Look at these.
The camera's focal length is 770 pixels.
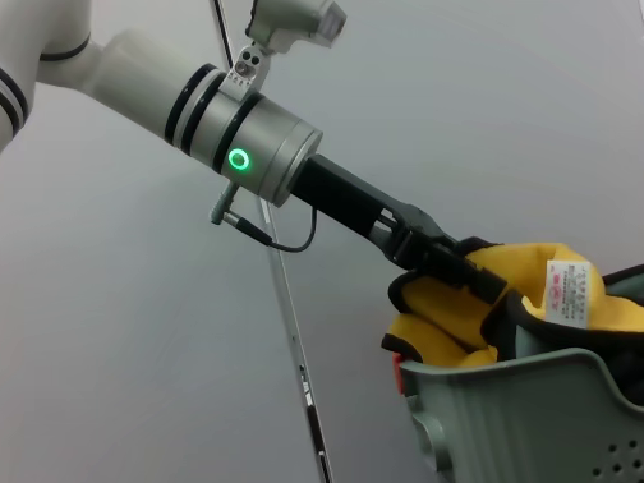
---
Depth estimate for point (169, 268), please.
The range from the camera to point (169, 268) is 26.8 inches.
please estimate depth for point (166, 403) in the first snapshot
Measured from the camera, point (166, 403) in the first snapshot is 26.4 inches away.
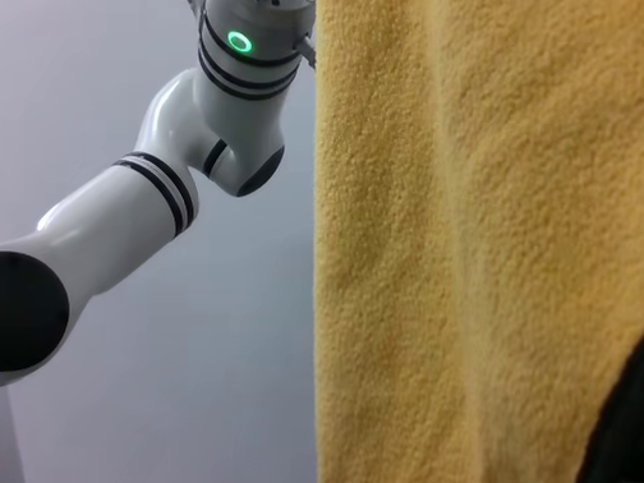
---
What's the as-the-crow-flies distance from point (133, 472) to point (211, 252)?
A string stretched from point (133, 472) to point (211, 252) would measure 8.2 inches.
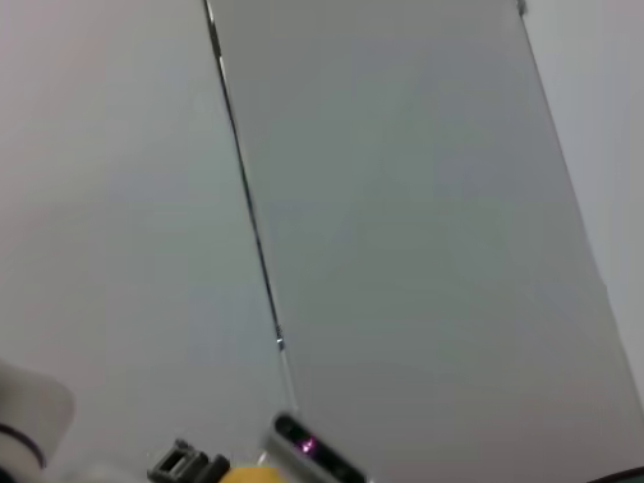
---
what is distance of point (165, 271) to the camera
In this image, the depth of point (165, 271) is roughly 33.9 inches.
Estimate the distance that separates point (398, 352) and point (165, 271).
As the crow flies, point (398, 352) to point (165, 271) is 10.7 inches.
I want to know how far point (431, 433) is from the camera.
In camera coordinates, point (431, 433) has a depth of 33.0 inches.
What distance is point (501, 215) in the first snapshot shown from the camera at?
The distance between the lens and point (501, 215) in the first snapshot shown is 28.2 inches.
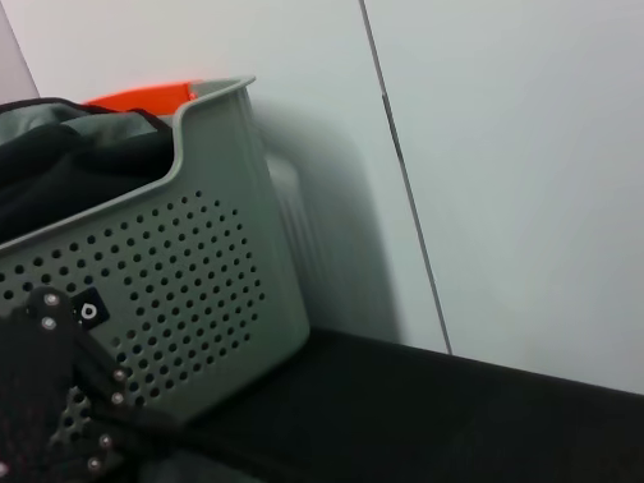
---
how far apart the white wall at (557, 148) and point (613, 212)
From the white wall at (557, 148) to point (613, 212) it is 1.9 inches.
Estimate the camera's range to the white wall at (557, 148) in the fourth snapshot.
The white wall at (557, 148) in the fourth snapshot is at a depth of 17.5 inches.
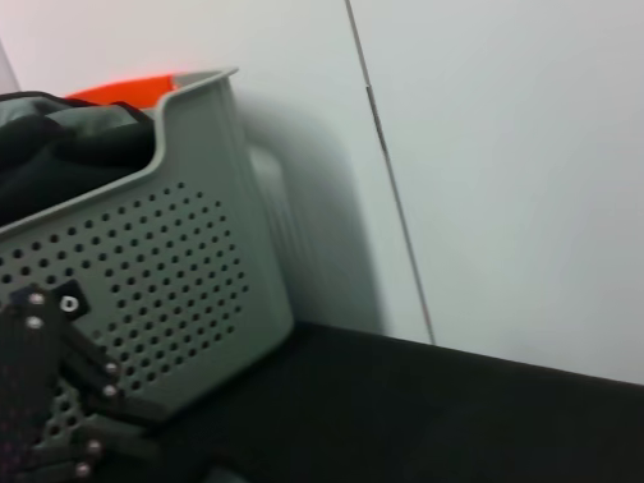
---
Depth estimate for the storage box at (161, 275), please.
The camera depth at the storage box at (161, 275) is 19.0 inches.
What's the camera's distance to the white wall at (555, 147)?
In this image, the depth of the white wall at (555, 147) is roughly 17.5 inches.
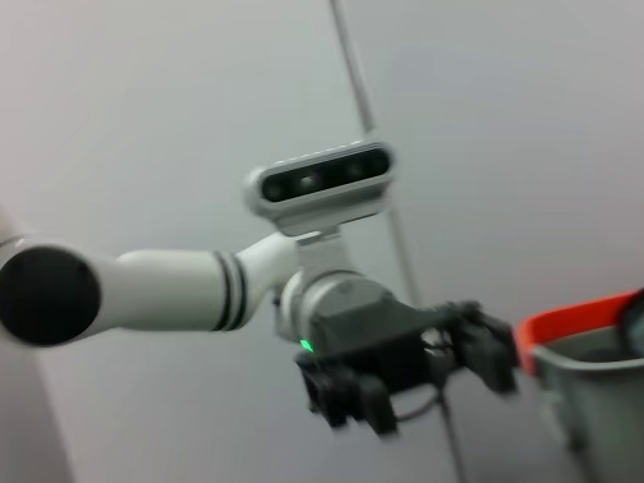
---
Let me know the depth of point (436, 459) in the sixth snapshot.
As far as I can tell, point (436, 459) in the sixth snapshot is 28.5 inches from the camera.
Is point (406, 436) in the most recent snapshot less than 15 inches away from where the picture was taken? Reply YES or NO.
NO
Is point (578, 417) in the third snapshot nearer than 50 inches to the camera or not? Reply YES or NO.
YES
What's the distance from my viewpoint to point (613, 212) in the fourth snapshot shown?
The camera is separated from point (613, 212) in the fourth snapshot shown by 17.3 inches.
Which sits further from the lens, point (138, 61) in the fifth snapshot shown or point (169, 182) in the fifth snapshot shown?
Out of point (169, 182) in the fifth snapshot shown and point (138, 61) in the fifth snapshot shown, the one further from the camera is point (138, 61) in the fifth snapshot shown.
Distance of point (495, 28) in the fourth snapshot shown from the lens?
Point (495, 28) in the fourth snapshot shown appears at a camera distance of 17.1 inches.
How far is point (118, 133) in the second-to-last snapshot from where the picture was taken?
Along the camera's viewing axis, point (118, 133) in the second-to-last snapshot is 18.6 inches out.
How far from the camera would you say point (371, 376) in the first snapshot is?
Relative to the camera, point (371, 376) in the first snapshot sits at a depth of 27.1 inches.
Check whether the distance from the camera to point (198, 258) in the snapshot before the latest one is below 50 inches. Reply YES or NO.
YES
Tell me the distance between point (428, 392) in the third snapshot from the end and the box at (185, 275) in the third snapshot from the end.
The straight-line distance between point (428, 392) in the third snapshot from the end and the box at (185, 275) in the third snapshot from the end is 6.7 inches.
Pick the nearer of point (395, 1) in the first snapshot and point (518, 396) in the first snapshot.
Looking at point (395, 1) in the first snapshot and point (518, 396) in the first snapshot, what sits nearer the lens is point (518, 396) in the first snapshot.
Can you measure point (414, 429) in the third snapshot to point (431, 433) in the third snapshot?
Measured point to point, point (414, 429) in the third snapshot and point (431, 433) in the third snapshot are 0.7 inches apart.
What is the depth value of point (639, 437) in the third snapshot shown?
The photo places point (639, 437) in the third snapshot shown at a depth of 34.3 inches.
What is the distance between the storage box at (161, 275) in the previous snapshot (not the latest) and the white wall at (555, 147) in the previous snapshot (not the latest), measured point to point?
The vector from the storage box at (161, 275) in the previous snapshot (not the latest) to the white wall at (555, 147) in the previous snapshot (not the latest) has a length of 9.8 inches.
